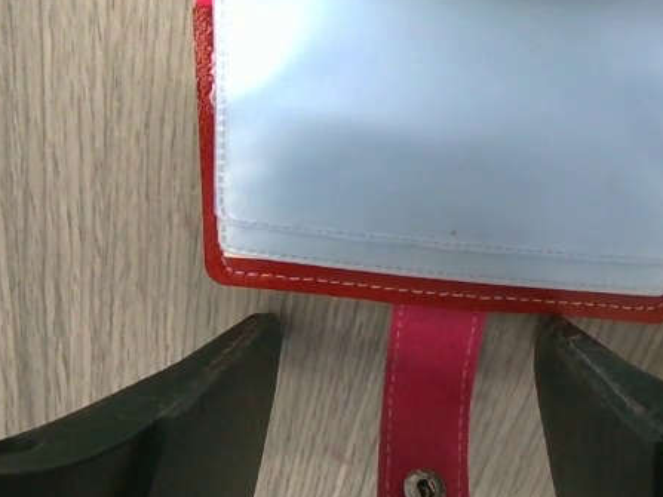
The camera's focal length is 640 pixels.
Depth estimate for point [71, 181], please. [cm] A rough figure will do.
Roughly 14 cm.

Tell me which of point [558, 104] and point [57, 244] is more distant from the lens.
Point [57, 244].

What distance separates point [478, 370] from point [57, 244] (cm)? A rough figure will do.
Roughly 10 cm.

Please tell me the depth of point [622, 379] as seen from the camera. [cm] A rough figure will do.
Roughly 9 cm.

I'm checking: point [478, 370] further than 20 cm from the camera?
No.

Where along the depth axis is point [175, 417], counting from the camera (cm)? A rough figure will do.
Roughly 9 cm.

how far away is point [436, 57] from the camera in this shot
[cm] A rough figure will do.
Roughly 11 cm.

Please compute the straight-line distance between point [436, 57] and point [622, 379]. [cm] A rough figure will do.
Roughly 6 cm.

